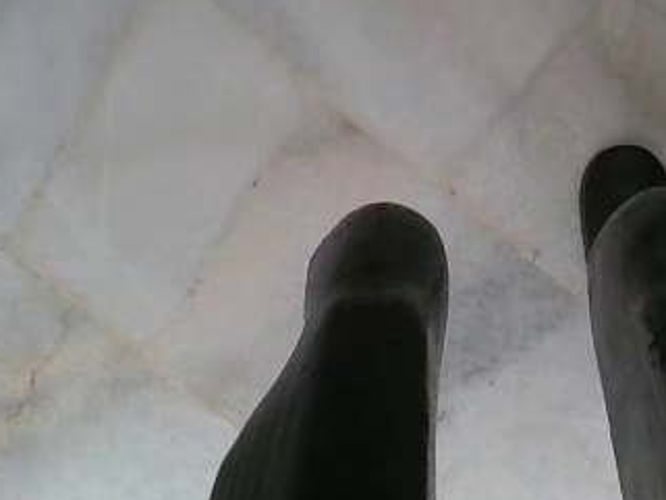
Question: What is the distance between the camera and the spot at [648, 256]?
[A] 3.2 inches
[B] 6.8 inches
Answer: A

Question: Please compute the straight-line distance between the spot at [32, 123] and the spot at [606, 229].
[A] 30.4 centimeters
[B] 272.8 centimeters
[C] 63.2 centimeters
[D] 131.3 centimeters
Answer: C

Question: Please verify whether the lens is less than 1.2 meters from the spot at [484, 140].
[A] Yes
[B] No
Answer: A

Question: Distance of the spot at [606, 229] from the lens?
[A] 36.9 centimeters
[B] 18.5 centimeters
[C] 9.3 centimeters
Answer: C

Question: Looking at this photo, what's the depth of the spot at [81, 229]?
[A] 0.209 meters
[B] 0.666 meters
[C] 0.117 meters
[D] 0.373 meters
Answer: B

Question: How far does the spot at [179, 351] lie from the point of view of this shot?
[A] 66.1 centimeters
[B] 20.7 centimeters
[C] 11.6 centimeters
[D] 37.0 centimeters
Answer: A

